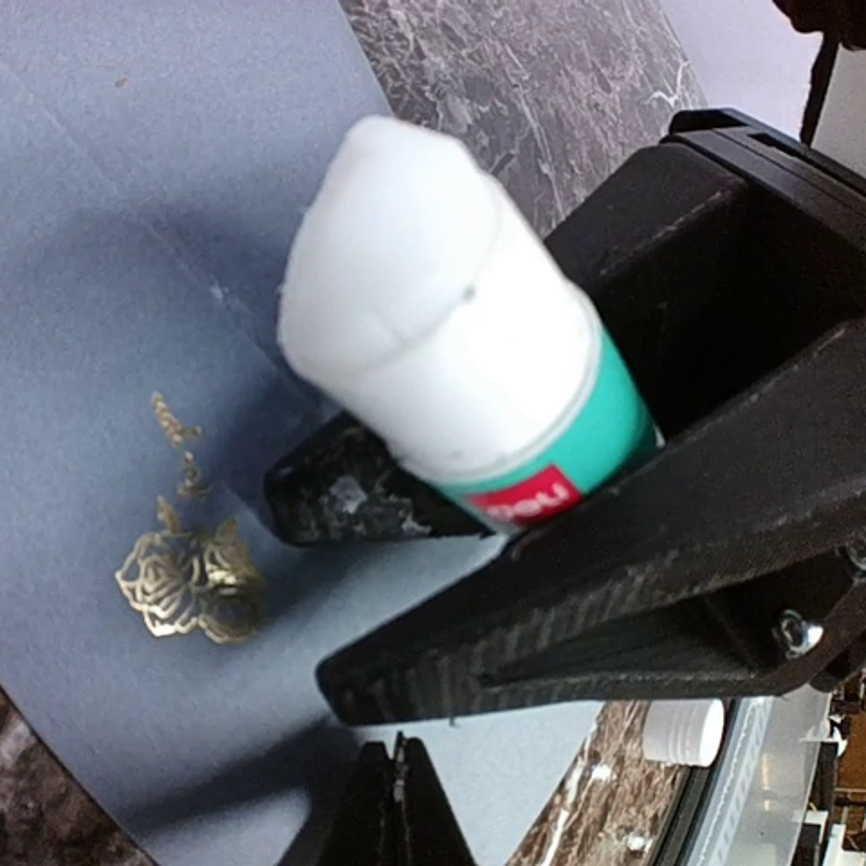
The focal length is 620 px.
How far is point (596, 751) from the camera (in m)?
0.152
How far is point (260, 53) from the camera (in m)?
0.095
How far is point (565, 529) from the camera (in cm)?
5.5
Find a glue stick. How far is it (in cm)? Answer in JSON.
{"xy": [428, 311], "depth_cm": 4.1}
